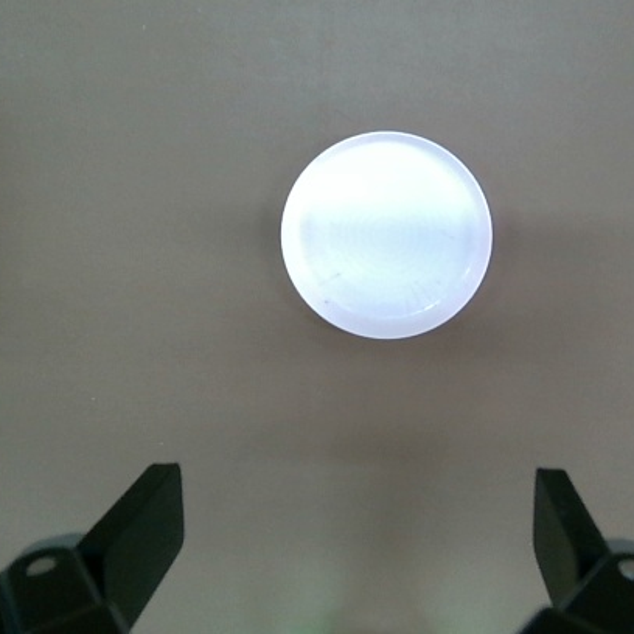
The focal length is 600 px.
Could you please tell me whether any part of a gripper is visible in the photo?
Yes, two dark gripper fingers are visible at the bottom.
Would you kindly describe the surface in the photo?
A plain, greyish-brown surface
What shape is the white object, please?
Round, like a disc
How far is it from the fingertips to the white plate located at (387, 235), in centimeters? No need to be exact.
About 39 centimetres
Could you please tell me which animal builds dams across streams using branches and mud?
The beaver
